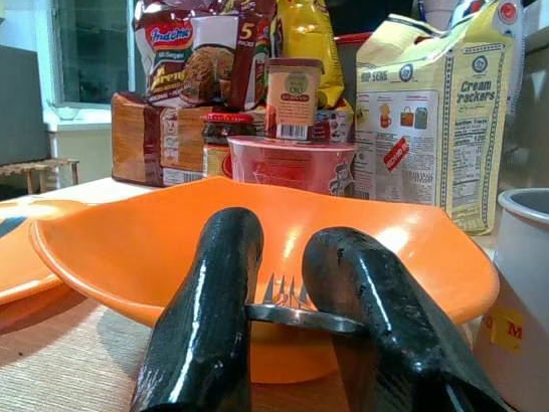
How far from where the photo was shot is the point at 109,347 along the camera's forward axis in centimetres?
18.0

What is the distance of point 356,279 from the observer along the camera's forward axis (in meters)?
0.076

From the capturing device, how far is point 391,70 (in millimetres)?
407

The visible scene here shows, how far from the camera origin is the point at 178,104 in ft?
1.711

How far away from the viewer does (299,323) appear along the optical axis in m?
0.066

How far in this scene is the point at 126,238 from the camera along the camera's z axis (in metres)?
0.204

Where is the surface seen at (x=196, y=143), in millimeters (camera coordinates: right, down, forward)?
(-99, -80, 514)

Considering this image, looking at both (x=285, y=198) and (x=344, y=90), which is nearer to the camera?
(x=285, y=198)

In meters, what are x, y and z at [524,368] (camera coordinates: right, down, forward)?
(0.095, 0.062, 0.156)

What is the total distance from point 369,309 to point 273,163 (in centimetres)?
29.9

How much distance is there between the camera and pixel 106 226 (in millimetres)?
196

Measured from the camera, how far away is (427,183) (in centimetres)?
39.0

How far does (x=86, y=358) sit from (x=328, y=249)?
0.132 metres

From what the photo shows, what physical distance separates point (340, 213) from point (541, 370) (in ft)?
0.443

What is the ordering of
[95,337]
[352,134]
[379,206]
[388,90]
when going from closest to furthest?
[95,337]
[379,206]
[388,90]
[352,134]

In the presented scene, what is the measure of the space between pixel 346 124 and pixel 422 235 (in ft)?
0.951

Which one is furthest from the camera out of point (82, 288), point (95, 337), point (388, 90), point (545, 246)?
point (388, 90)

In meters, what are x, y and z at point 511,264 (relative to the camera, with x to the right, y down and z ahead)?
(0.092, 0.023, 0.161)

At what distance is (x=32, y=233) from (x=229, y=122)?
1.093 feet

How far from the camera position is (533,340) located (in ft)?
0.499

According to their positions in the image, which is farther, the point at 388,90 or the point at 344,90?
the point at 344,90

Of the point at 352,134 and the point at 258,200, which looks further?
the point at 352,134

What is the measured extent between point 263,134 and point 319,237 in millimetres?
391
